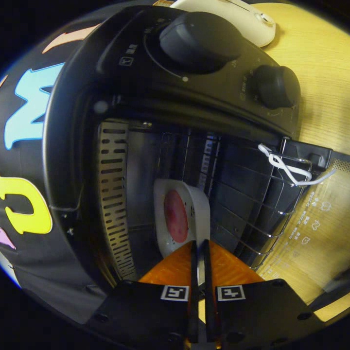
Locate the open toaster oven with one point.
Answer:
(83,121)

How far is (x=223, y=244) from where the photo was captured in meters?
0.189

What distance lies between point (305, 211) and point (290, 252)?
60 mm

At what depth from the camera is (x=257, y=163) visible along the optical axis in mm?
139

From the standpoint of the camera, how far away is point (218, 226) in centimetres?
19.8

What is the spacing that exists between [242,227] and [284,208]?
62 millimetres

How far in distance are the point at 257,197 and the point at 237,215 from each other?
0.127 ft

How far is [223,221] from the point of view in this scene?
19.1 cm

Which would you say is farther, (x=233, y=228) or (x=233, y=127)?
(x=233, y=228)

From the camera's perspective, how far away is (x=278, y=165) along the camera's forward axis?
8.9 cm

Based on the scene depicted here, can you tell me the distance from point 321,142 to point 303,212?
3.40 inches

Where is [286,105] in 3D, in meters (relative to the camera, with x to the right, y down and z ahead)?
(0.066, -0.051, 0.070)

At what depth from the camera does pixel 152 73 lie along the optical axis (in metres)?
0.049

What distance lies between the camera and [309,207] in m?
0.111

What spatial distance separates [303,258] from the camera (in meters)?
0.102

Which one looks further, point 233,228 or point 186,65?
point 233,228

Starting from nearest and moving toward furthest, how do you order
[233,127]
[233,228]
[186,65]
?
1. [186,65]
2. [233,127]
3. [233,228]

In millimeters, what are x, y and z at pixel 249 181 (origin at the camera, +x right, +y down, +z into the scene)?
(77, 8, 150)
